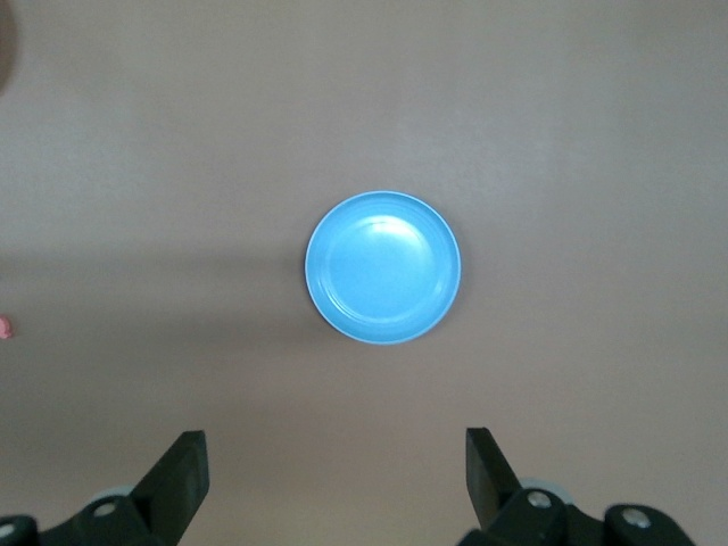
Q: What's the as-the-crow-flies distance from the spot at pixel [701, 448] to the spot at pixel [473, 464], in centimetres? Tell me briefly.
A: Around 66.3 cm.
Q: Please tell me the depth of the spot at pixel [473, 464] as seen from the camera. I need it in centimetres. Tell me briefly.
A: Looks like 13.8 cm.
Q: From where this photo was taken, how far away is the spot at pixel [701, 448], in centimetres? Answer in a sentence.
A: I'd estimate 60.7 cm.
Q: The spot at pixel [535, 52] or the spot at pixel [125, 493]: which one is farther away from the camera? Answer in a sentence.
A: That would be the spot at pixel [125, 493].
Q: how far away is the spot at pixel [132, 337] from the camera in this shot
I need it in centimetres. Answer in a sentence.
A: I'd estimate 61.0 cm.
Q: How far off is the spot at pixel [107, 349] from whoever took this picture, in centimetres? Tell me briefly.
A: 61.4 cm.
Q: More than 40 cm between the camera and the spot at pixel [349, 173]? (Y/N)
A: Y
